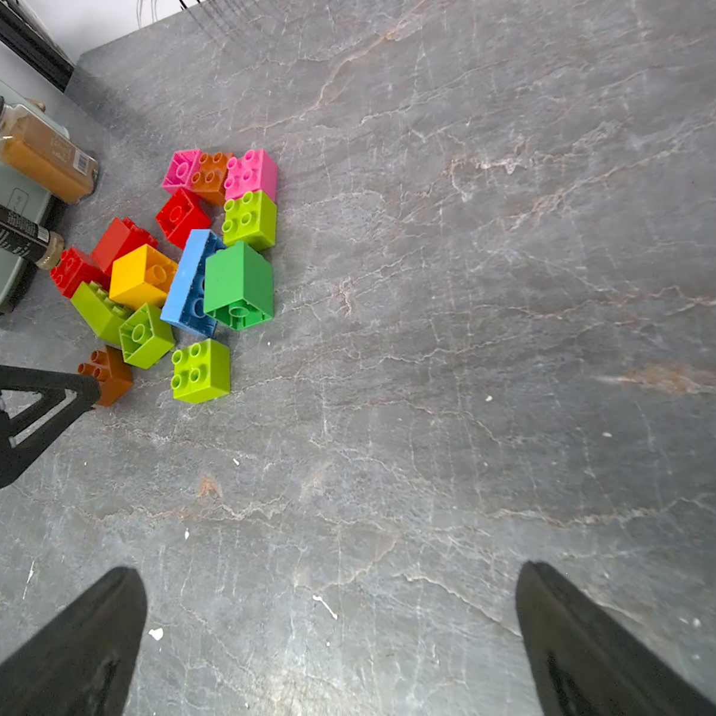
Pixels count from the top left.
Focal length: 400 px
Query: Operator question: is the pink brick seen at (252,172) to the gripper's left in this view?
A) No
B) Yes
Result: B
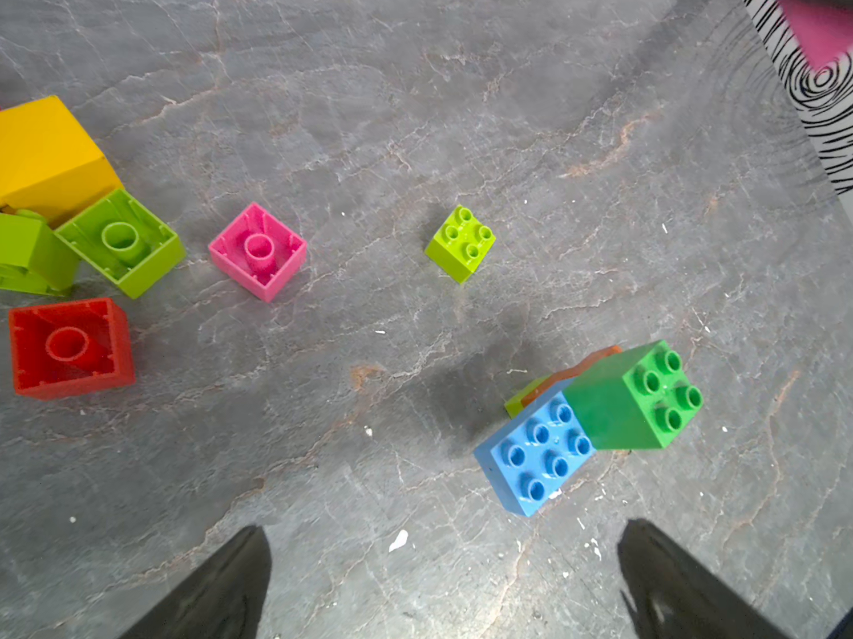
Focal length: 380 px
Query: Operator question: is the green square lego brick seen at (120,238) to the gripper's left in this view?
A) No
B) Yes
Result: B
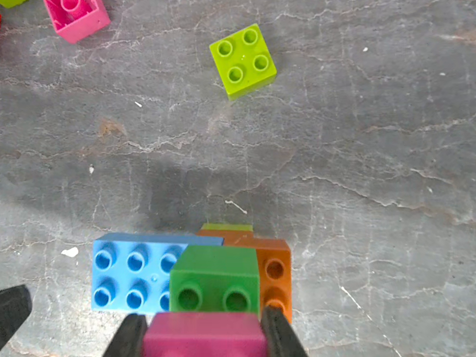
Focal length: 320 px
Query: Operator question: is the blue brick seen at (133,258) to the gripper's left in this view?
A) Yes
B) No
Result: A
